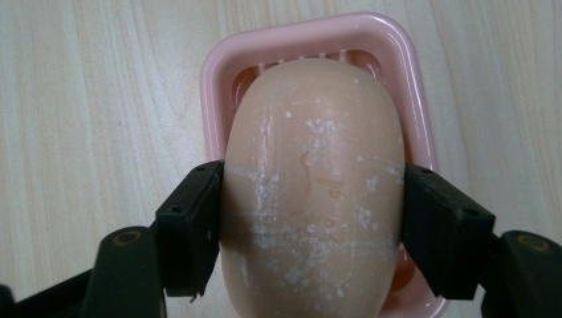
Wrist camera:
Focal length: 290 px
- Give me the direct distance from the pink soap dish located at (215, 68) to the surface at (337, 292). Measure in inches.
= 3.6
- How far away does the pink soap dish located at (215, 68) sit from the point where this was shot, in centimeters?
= 11.4
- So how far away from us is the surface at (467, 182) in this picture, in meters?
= 0.138
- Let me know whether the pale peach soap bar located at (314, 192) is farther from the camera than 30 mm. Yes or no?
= yes
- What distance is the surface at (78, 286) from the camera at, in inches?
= 2.4
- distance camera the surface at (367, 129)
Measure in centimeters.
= 7.9
